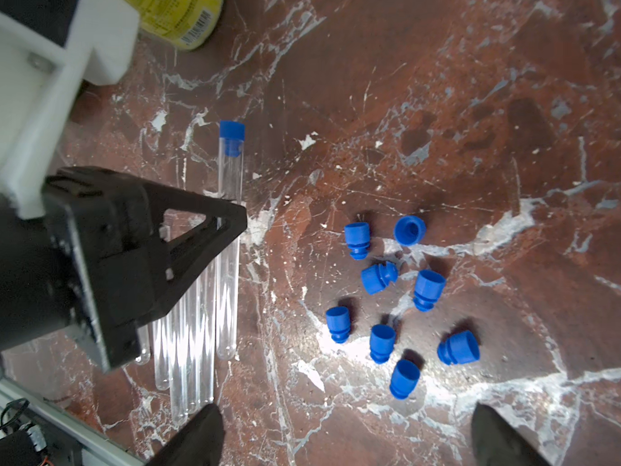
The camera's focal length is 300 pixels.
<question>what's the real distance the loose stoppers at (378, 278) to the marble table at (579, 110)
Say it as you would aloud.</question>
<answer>thirteen centimetres</answer>
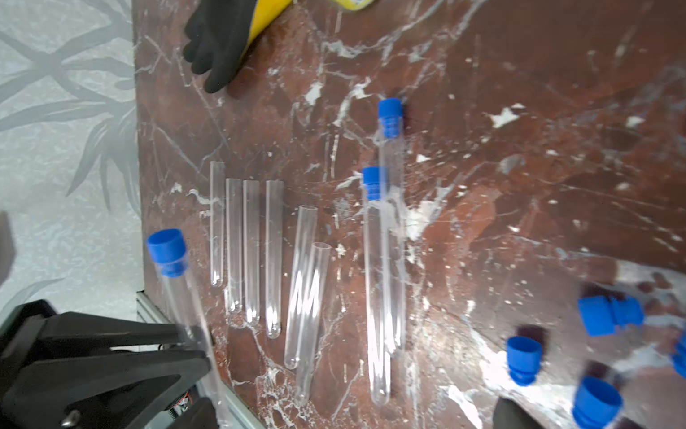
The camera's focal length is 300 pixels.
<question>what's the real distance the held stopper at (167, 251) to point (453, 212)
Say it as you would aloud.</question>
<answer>fifteen centimetres</answer>
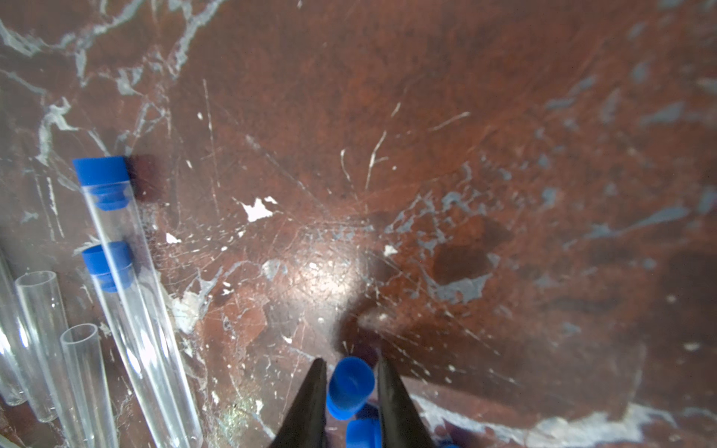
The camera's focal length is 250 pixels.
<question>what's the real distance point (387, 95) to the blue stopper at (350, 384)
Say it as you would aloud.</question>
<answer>nine centimetres</answer>
